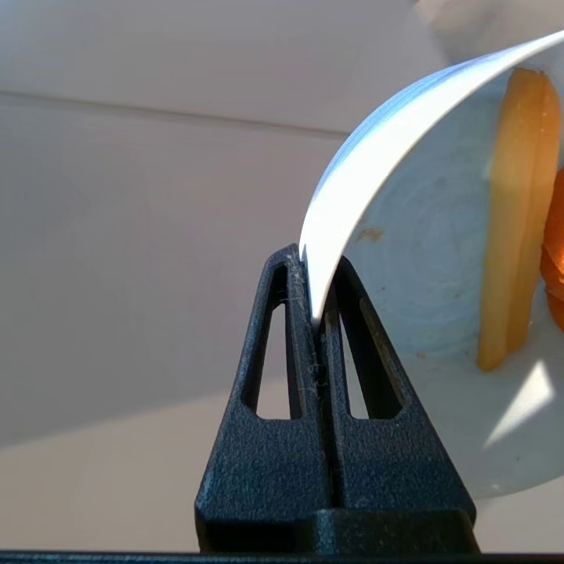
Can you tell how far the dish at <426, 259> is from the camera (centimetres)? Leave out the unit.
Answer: 16.1
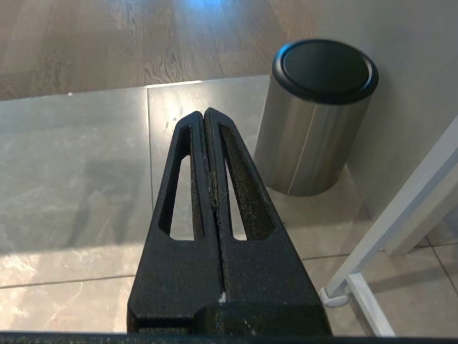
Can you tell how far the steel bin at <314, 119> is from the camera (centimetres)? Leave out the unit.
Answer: 70.3
